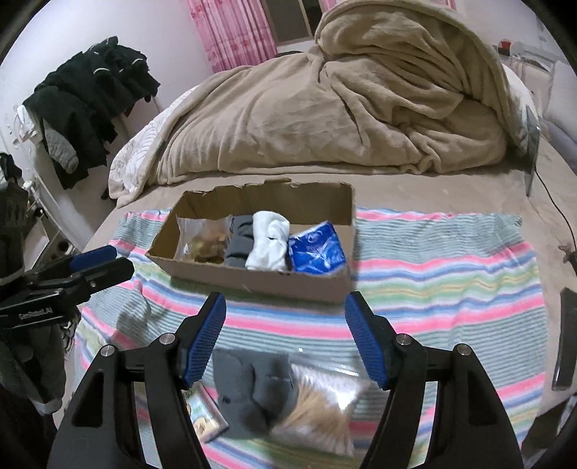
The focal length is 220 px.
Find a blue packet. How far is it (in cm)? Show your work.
Position in the image: (315, 251)
Edges: (291, 260), (339, 242)
Size in the image = √((339 - 291)² + (260 - 242)²) = 51 px
Real size ≈ 5.8 cm
Distance from the camera = focal length × real size / size in the image = 220 × 5.8 / 51 = 25.0 cm
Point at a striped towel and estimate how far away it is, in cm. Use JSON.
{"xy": [449, 279], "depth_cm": 19.6}
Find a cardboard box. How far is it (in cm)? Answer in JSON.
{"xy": [309, 204], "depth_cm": 27.8}
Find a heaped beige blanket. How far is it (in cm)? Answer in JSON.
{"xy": [395, 88], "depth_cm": 30.1}
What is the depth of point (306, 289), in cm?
20.4
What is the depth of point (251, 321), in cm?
23.3
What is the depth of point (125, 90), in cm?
104.7
